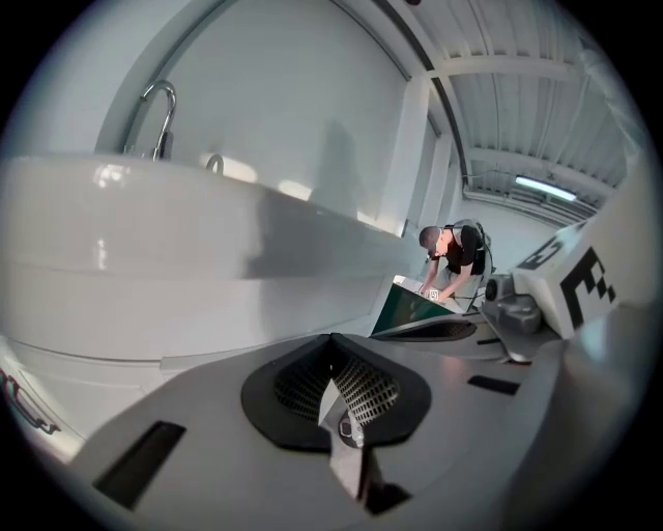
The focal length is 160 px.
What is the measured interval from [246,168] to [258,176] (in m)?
0.06

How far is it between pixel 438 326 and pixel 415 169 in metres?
1.38

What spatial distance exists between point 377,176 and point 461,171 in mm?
2495

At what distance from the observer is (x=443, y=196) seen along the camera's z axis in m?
2.06

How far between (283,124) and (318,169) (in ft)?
0.93

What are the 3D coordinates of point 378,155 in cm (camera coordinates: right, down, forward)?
(36.3, -79.6, 99.2)

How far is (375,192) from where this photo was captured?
1.10 meters

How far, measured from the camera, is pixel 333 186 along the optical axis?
0.85m

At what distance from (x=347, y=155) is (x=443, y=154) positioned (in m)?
1.67

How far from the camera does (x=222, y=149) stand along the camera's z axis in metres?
0.46

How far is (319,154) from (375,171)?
50.6cm

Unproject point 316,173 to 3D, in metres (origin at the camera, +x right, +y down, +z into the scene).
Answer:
(-0.068, -0.471, 0.759)

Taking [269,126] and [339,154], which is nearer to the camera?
[269,126]

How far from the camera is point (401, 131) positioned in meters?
1.01

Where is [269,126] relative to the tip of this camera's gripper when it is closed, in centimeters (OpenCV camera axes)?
(-26.7, -65.0, 41.8)

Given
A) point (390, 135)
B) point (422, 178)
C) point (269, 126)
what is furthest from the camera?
point (422, 178)

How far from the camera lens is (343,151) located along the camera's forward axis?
81.0 cm

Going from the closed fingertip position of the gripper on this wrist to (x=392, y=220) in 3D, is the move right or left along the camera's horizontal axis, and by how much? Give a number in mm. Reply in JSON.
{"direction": "right", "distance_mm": 477}

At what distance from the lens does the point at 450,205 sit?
2.03 m

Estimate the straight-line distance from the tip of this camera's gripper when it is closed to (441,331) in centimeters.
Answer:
10.0

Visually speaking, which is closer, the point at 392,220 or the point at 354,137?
the point at 354,137

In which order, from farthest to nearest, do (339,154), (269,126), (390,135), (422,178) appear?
1. (422,178)
2. (390,135)
3. (339,154)
4. (269,126)

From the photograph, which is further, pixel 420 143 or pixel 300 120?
pixel 420 143

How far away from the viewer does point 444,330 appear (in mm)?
121

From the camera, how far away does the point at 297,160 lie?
26.40 inches

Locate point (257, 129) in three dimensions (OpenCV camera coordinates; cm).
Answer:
(-30.3, -56.3, 50.4)
